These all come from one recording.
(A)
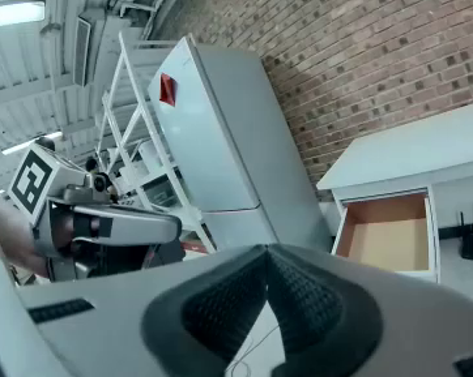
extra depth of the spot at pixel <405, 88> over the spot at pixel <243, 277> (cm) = 58.1
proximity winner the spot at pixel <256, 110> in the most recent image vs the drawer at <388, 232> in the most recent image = drawer at <388, 232> in the most recent image
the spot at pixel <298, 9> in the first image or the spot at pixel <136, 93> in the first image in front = spot at pixel <298, 9> in the first image
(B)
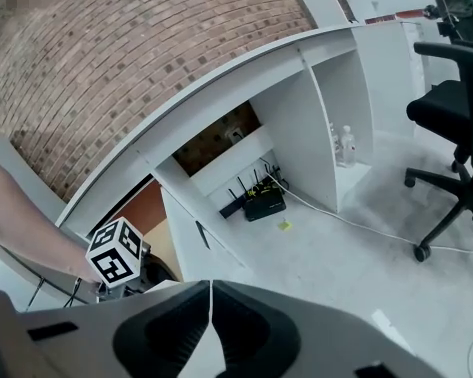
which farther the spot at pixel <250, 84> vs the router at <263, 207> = router at <263, 207>
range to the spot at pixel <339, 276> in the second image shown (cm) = 51.7
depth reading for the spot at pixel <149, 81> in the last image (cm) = 63.9
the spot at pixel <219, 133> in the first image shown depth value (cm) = 84.1
